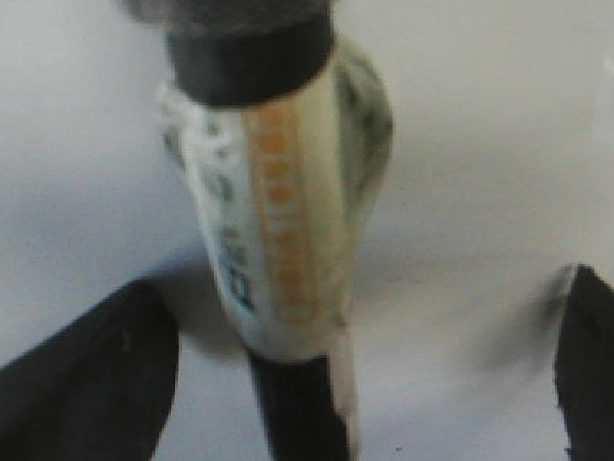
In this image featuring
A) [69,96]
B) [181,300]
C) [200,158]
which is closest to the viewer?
[200,158]

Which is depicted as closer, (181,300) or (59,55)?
(59,55)

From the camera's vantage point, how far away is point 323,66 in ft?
0.23

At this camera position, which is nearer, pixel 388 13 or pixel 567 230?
pixel 388 13

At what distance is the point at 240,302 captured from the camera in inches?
3.41

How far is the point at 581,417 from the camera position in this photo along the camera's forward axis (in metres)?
0.11

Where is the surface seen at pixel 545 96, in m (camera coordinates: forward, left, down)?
(0.096, -0.034, -0.019)

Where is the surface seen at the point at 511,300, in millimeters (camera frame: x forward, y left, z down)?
(125, -37, 13)

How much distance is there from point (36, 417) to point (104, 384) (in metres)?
0.02

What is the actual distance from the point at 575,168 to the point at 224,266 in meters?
0.06

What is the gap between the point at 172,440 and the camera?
15.2cm

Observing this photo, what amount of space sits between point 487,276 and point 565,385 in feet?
0.07

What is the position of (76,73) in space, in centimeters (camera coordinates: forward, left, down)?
(9.6, 3.1, -2.1)

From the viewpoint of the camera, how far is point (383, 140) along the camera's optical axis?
96mm

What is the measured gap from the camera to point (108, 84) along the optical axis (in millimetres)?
97

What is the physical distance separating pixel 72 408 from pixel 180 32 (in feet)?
0.16

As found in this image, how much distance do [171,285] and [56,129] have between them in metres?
0.03

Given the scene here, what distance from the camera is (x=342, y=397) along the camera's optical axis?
0.10m

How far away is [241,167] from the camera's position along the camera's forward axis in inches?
2.88

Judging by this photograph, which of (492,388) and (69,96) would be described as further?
(492,388)

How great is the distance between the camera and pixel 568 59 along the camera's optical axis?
0.09 metres

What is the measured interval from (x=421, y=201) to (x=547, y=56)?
3.0cm

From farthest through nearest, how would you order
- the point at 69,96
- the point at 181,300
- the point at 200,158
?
the point at 181,300 > the point at 69,96 > the point at 200,158
